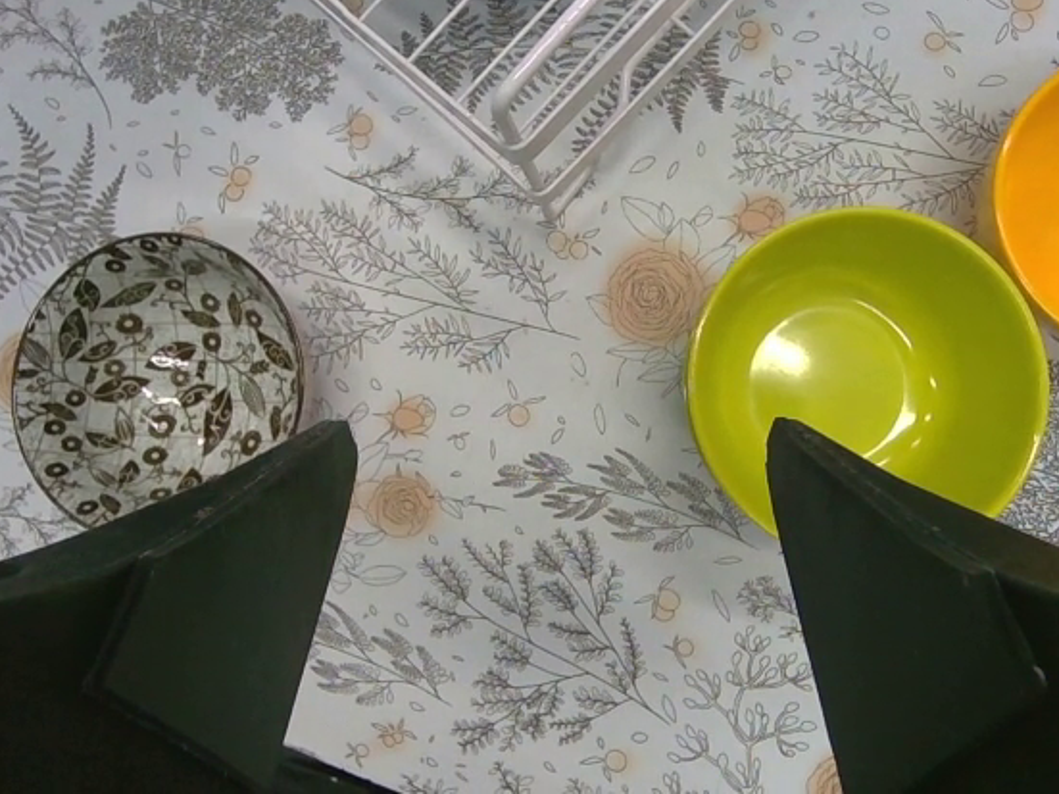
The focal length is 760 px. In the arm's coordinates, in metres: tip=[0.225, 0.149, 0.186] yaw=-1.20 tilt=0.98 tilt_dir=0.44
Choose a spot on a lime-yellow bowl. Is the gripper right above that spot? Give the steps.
Lime-yellow bowl: pixel (865, 323)
Going straight down, the gripper lands at: (608, 430)
Offset right in the image ≈ 0.098 m
Offset up in the image ≈ 0.039 m
Image right, in the arm's axes = (cos(yaw), sin(yaw)) = (cos(-1.20), sin(-1.20)) = (0.362, -0.932)
Image up, in the arm's axes = (-sin(yaw), cos(yaw)) = (0.932, 0.362)
Move = offset right × image right + offset up × image up = 0.098 × (0.362, -0.932) + 0.039 × (0.932, 0.362) = (0.072, -0.077) m
Goal = tip + move = (0.225, 0.149) + (0.072, -0.077) = (0.297, 0.072) m
Length of the move = √(0.072² + (-0.077)²) = 0.105 m
Lined up (within 0.02 m)? 0.105 ≥ 0.02, so no
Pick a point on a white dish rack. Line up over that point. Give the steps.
White dish rack: pixel (498, 45)
Going straight down, the gripper lands at: (608, 430)
Offset right in the image ≈ -0.048 m
Offset up in the image ≈ 0.172 m
Image right, in the arm's axes = (cos(yaw), sin(yaw)) = (cos(-1.20), sin(-1.20)) = (0.362, -0.932)
Image up, in the arm's axes = (-sin(yaw), cos(yaw)) = (0.932, 0.362)
Move = offset right × image right + offset up × image up = -0.048 × (0.362, -0.932) + 0.172 × (0.932, 0.362) = (0.143, 0.107) m
Goal = tip + move = (0.225, 0.149) + (0.143, 0.107) = (0.368, 0.256) m
Length of the move = √(0.143² + 0.107²) = 0.179 m
Lined up before moving (within 0.02 m)? 0.179 ≥ 0.02, so no
